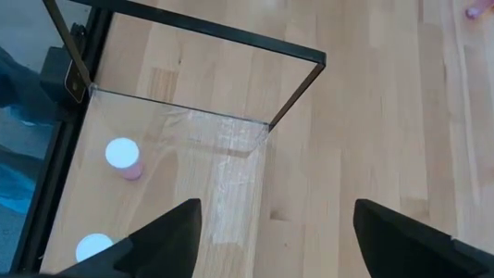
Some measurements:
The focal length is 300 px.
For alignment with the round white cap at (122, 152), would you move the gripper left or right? With the gripper as reference, the round white cap at (122, 152) sits to the left.
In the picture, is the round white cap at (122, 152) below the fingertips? No.
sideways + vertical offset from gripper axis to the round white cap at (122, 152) The alignment correction needed for the round white cap at (122, 152) in the gripper frame is 4.5 inches left and 0.9 inches down.
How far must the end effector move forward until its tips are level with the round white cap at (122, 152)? Only counting the approach direction, the round white cap at (122, 152) is forward of the fingertip plane by 5.5 inches.
